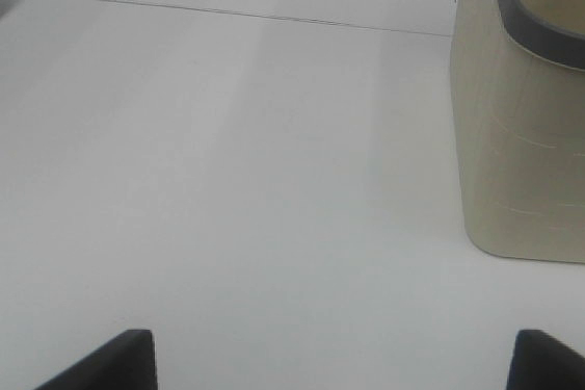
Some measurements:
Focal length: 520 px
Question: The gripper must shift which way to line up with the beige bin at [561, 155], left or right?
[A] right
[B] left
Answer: A

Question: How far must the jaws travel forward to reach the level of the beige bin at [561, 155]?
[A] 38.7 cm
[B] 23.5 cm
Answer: B

